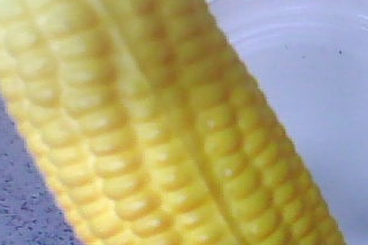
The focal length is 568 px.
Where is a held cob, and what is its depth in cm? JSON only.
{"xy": [157, 145], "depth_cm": 9.1}
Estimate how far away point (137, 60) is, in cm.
8.8
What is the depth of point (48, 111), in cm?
8.9
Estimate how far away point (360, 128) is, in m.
0.290
